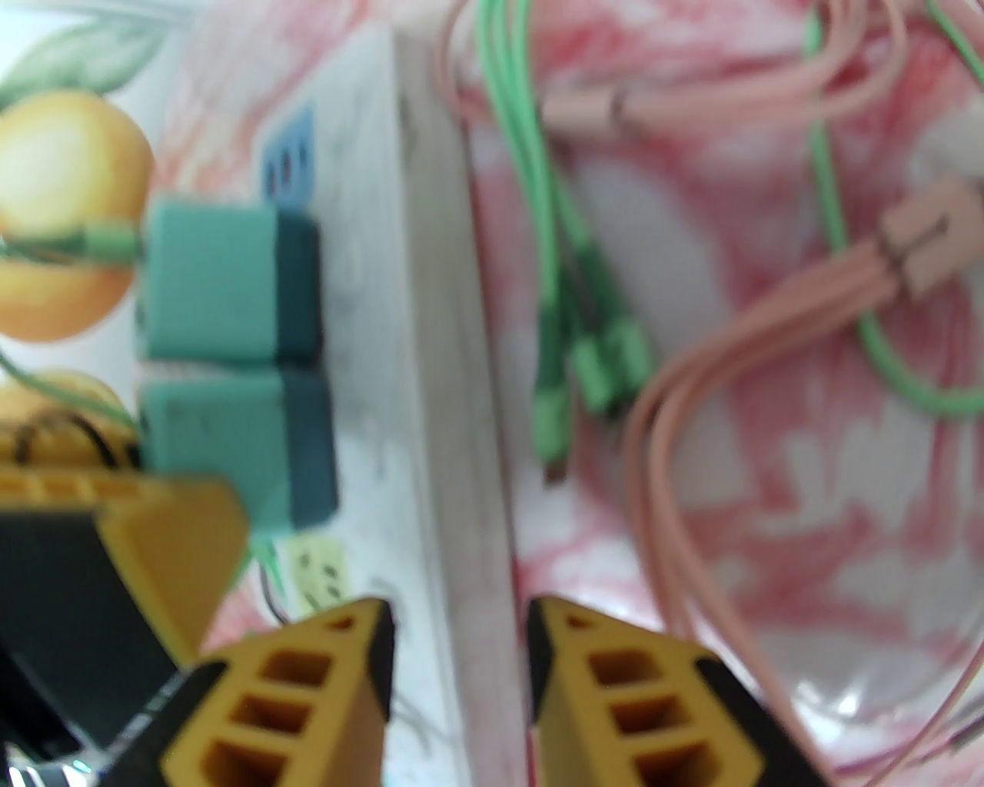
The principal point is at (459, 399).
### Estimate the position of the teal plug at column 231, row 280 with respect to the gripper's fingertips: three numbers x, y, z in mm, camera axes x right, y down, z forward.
-57, -71, 23

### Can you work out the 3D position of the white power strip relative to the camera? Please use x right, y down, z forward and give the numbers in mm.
-24, -54, 115

